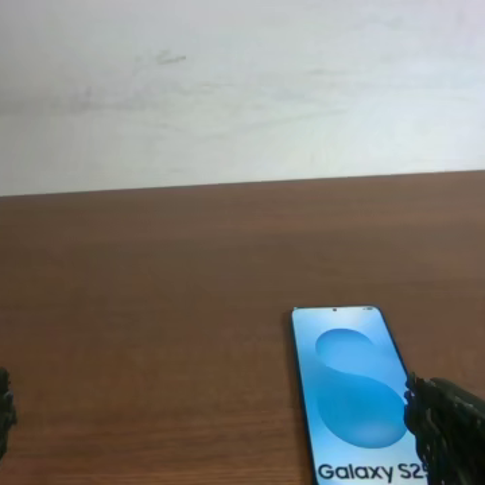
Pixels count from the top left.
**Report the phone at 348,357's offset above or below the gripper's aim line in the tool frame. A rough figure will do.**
down by 14 centimeters

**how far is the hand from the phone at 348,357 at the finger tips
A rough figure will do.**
approximately 25 centimeters

